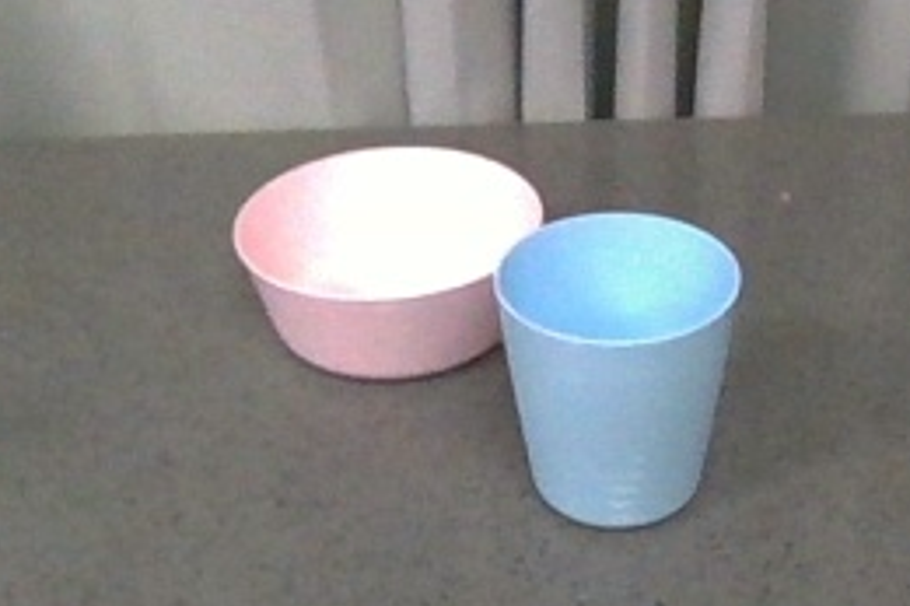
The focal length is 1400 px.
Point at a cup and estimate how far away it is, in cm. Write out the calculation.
Pixel: (614, 295)
Edge pixels: (617, 215), (617, 527)
Apparent size = 527 − 215 = 312 px
Physical size ≈ 10.3 cm
Distance from the camera = focal length × physical size / apparent size = 1400 × 10.3 / 312 = 46.2 cm
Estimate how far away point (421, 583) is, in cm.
43.7
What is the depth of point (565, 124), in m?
0.713
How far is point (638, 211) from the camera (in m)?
0.637
